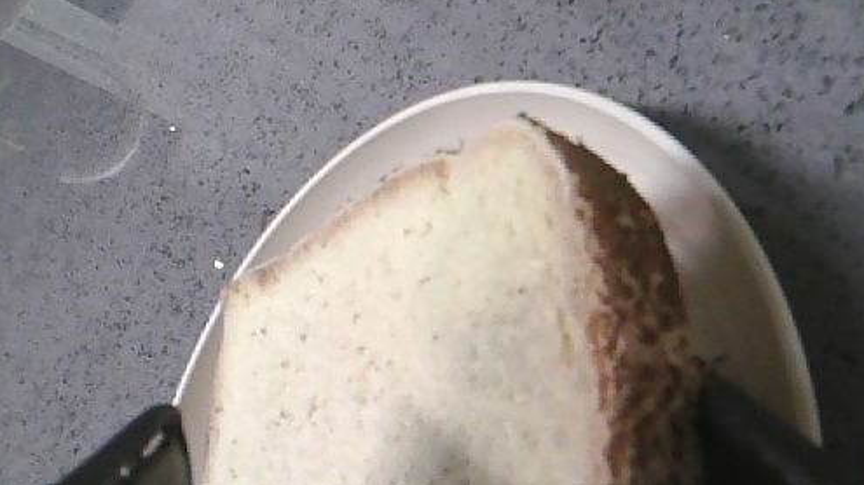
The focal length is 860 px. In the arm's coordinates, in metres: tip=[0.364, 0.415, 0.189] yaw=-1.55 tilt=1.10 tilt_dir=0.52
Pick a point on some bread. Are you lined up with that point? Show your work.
Bread: at (454, 473)
Spot straight below the gripper: (462, 462)
Offset right in the image ≈ -0.002 m
Offset up in the image ≈ -0.001 m
Image right, in the arm's axes = (cos(yaw), sin(yaw)) = (cos(-1.55), sin(-1.55)) = (0.021, -1.000)
Image up, in the arm's axes = (-sin(yaw), cos(yaw)) = (1.000, 0.021)
Move = offset right * image right + offset up * image up = -0.002 * (0.021, -1.000) + (-0.001) * (1.000, 0.021) = (-0.001, 0.002) m
Target = tip + move = (0.364, 0.415) + (-0.001, 0.002) = (0.363, 0.417) m
Length of the move = sqrt((-0.001)^2 + 0.002^2) = 0.002 m
Lined up (within 0.02 m)? 0.002 < 0.02, so yes
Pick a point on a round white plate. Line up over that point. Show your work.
Round white plate: at (744, 334)
Spot straight below the gripper: (462, 462)
Offset right in the image ≈ 0.026 m
Offset up in the image ≈ 0.022 m
Image right, in the arm's axes = (cos(yaw), sin(yaw)) = (cos(-1.55), sin(-1.55)) = (0.021, -1.000)
Image up, in the arm's axes = (-sin(yaw), cos(yaw)) = (1.000, 0.021)
Move = offset right * image right + offset up * image up = 0.026 * (0.021, -1.000) + 0.022 * (1.000, 0.021) = (0.023, -0.026) m
Target = tip + move = (0.364, 0.415) + (0.023, -0.026) = (0.387, 0.389) m
Length of the move = sqrt(0.023^2 + (-0.026)^2) = 0.035 m
Lined up before moving (within 0.02 m)? 0.035 >= 0.02, so no
